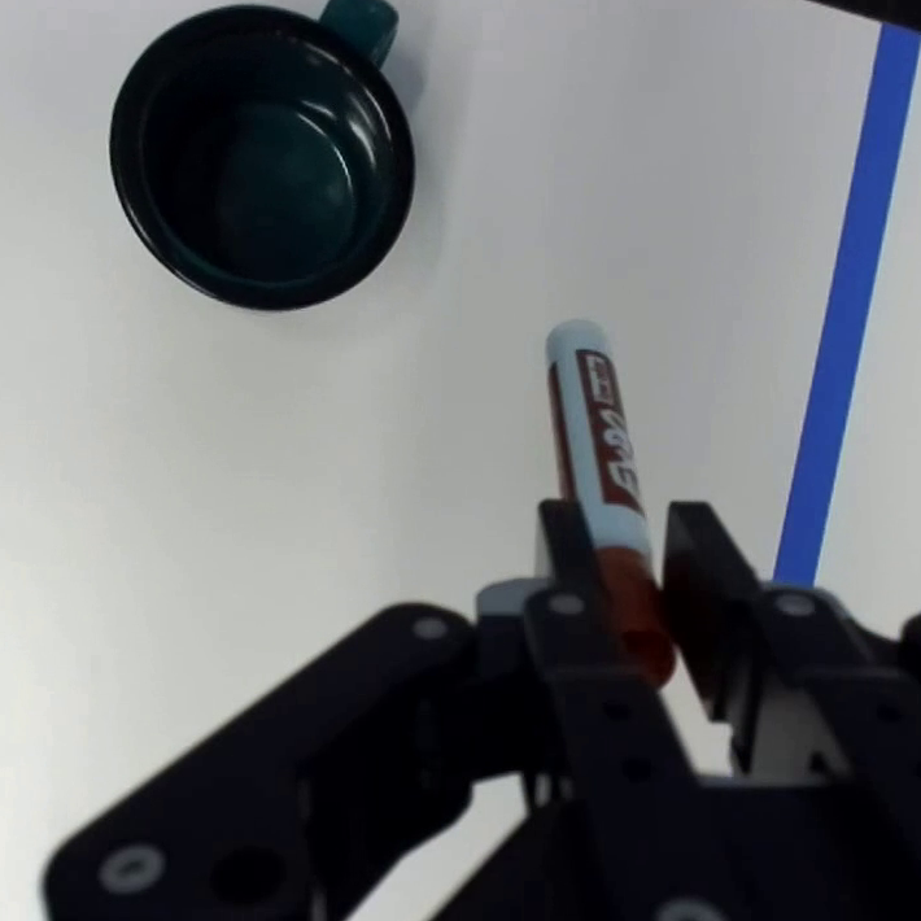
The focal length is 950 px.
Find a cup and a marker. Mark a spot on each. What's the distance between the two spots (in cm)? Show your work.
Cup: at (260, 119), depth ≈ 39.3 cm
Marker: at (599, 437), depth ≈ 19.4 cm
Difference across the image ≈ 17.4 cm
Depth difference = 39.3 − 19.4 = 19.9 cm
Distance = √(difference across the image² + depth difference²) = √(17.4² + 19.9²) = 26.4 cm
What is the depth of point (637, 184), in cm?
45.2
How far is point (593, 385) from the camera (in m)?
0.21
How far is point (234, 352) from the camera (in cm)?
42.3
